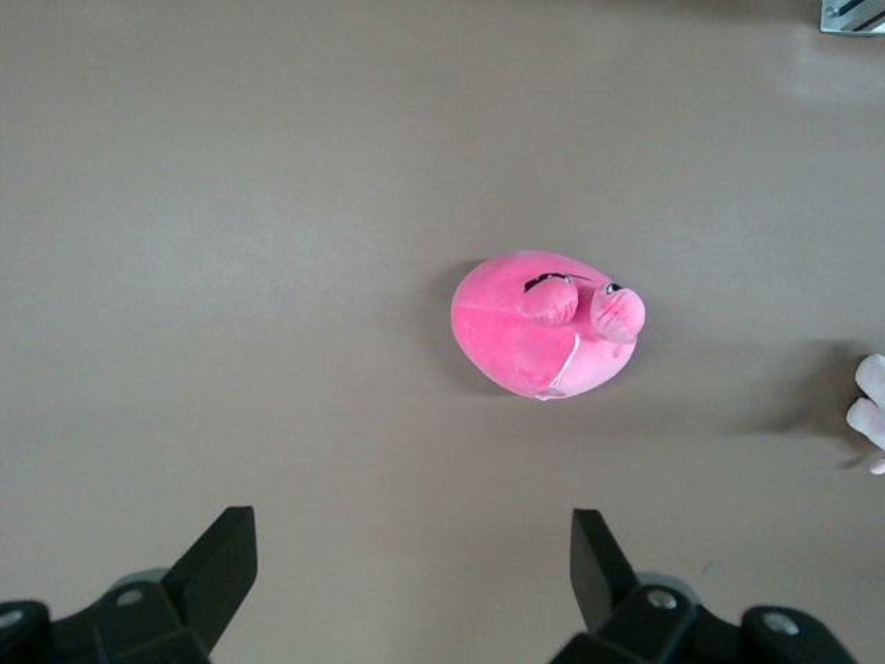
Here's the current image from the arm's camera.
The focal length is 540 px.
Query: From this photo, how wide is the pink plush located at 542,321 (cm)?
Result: About 18.3 cm across.
